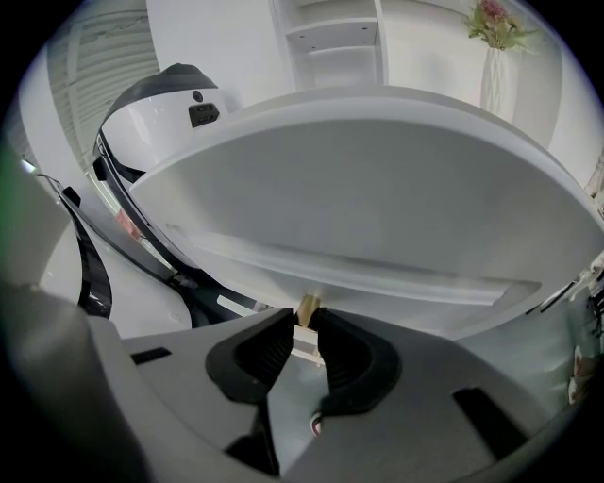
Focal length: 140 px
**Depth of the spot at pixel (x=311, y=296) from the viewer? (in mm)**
113

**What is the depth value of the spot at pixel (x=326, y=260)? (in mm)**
86

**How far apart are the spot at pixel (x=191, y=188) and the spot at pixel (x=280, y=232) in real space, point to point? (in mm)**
66

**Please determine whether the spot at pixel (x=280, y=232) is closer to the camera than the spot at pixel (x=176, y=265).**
Yep

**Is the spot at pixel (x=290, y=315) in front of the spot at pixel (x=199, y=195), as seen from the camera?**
Nope

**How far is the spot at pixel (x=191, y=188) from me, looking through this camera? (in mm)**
73

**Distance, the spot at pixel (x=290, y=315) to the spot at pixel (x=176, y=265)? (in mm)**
1013

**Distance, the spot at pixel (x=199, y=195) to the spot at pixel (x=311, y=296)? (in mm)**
110

